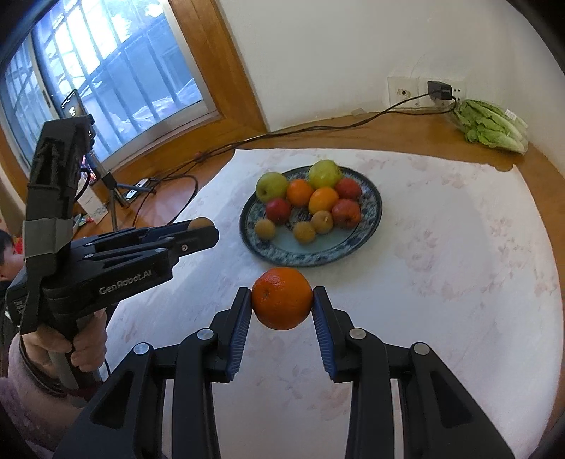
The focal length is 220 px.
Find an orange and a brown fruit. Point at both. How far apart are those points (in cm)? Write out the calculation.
Orange: pixel (281, 295), depth ≈ 10.5 cm
Brown fruit: pixel (322, 222), depth ≈ 22.6 cm
Offset across the image ≈ 6.1 cm
Depth offset = 22.6 − 10.5 = 12.1 cm
Distance = √(offset across the image² + depth offset²) = √(6.1² + 12.1²) = 13.6 cm
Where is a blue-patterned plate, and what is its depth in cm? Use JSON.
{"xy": [283, 250], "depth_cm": 24.1}
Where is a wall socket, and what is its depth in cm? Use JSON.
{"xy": [403, 88], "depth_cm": 39.1}
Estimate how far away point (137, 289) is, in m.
0.097
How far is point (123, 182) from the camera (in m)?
0.592
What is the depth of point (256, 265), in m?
0.244
